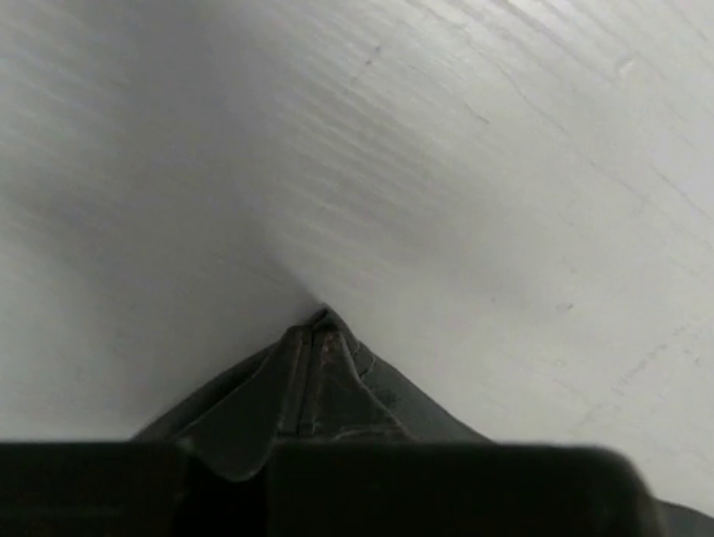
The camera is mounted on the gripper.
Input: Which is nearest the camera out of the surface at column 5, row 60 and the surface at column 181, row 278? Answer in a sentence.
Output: That's the surface at column 5, row 60.
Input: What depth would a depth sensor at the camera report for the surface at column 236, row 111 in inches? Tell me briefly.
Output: Approximately 4.6 inches.
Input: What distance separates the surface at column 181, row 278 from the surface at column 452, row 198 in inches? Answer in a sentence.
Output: I'd say 2.5 inches.
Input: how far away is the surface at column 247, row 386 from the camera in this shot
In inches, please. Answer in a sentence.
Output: The depth is 3.9 inches.
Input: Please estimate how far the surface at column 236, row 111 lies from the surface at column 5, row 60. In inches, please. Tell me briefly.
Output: Estimated: 1.7 inches.
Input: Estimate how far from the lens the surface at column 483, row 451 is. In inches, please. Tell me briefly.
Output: Around 1.3 inches.
